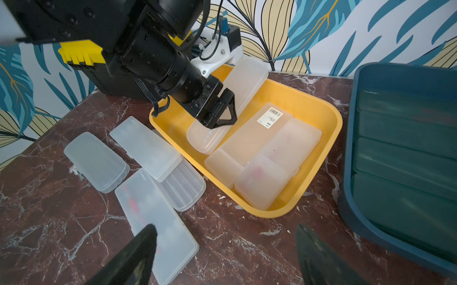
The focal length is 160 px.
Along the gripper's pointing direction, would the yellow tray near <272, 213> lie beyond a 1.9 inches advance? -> Yes
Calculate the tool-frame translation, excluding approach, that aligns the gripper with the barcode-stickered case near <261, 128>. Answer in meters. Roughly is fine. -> 0.08 meters to the right, then 0.05 meters down
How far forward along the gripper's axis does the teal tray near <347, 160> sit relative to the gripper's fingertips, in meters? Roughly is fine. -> 0.14 meters
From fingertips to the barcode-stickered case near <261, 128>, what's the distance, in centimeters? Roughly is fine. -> 28 centimeters
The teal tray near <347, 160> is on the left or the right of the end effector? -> Right
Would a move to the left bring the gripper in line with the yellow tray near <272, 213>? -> No
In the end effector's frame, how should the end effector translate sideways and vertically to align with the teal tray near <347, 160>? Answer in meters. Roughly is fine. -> 0.18 meters to the right, then 0.04 meters down
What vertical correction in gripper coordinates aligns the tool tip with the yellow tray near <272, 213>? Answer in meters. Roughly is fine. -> 0.09 meters down
